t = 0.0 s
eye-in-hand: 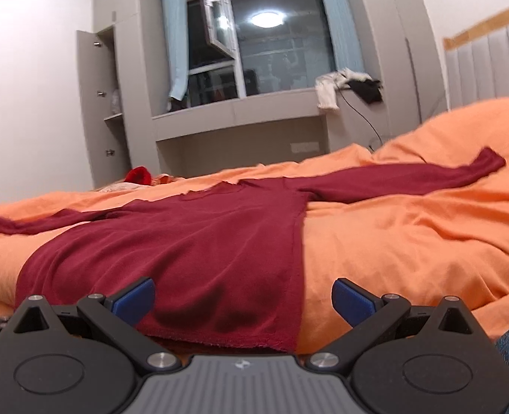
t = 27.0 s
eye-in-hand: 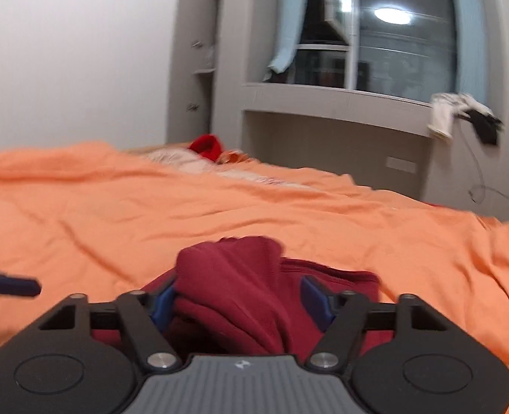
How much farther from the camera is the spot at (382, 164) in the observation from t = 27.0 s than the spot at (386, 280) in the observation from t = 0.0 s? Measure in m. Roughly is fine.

2.0 m

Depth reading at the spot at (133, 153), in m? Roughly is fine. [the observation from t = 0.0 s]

2.3 m

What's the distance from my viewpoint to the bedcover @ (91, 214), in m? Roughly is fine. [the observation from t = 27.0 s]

0.4 m

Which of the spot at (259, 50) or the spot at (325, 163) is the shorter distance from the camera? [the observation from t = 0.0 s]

The spot at (325, 163)

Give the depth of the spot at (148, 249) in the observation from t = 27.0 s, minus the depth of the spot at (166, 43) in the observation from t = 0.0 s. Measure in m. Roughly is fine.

-2.1 m

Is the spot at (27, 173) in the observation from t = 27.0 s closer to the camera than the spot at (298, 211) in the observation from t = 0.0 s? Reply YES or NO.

NO

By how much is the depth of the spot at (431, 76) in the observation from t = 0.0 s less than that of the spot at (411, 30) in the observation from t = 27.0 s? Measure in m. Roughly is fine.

0.3 m

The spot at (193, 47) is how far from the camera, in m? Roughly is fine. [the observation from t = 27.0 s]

2.2 m

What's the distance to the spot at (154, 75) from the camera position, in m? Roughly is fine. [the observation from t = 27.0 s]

2.0 m

